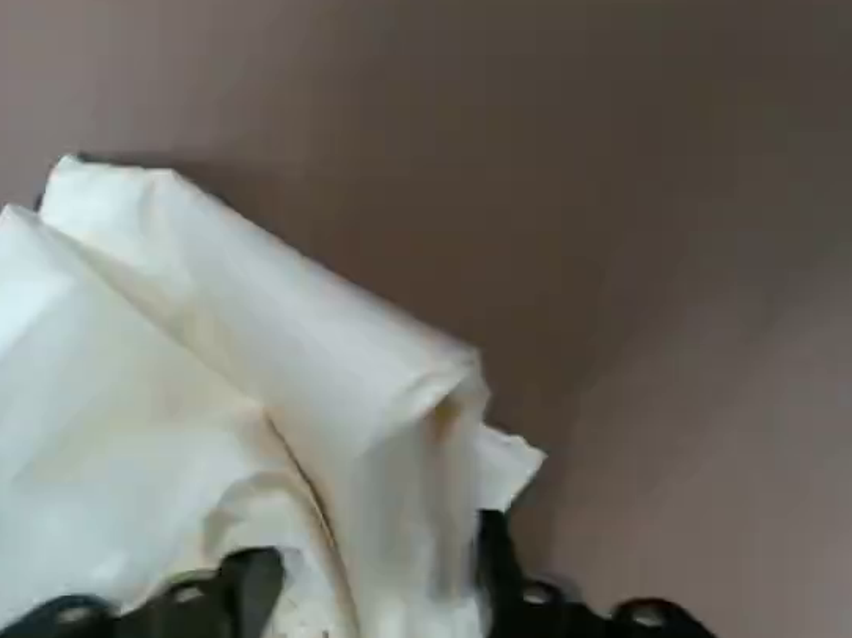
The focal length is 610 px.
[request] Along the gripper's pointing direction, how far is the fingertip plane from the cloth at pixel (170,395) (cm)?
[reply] 0.8 cm
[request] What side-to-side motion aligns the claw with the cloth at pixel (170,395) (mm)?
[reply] left 56 mm
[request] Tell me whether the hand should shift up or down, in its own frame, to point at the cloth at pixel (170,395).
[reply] up
